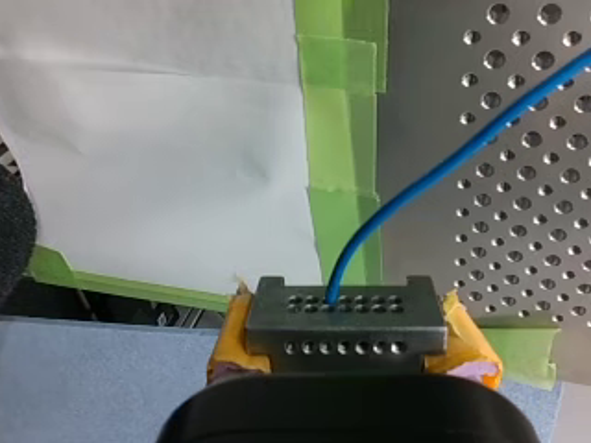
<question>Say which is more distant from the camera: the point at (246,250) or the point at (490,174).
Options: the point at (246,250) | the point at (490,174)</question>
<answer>the point at (246,250)</answer>
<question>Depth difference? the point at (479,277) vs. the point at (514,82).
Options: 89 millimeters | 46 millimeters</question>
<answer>89 millimeters</answer>
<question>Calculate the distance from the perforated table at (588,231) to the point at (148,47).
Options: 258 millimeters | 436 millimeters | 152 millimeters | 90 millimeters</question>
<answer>258 millimeters</answer>
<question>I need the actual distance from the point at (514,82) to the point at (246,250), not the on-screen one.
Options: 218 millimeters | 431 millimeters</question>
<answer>218 millimeters</answer>
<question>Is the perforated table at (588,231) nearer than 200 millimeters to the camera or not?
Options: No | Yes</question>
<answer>No</answer>
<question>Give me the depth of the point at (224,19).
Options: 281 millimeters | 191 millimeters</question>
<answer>281 millimeters</answer>
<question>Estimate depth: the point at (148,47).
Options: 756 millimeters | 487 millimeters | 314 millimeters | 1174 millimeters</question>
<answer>314 millimeters</answer>
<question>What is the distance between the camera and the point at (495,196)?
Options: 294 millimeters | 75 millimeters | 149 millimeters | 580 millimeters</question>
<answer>294 millimeters</answer>
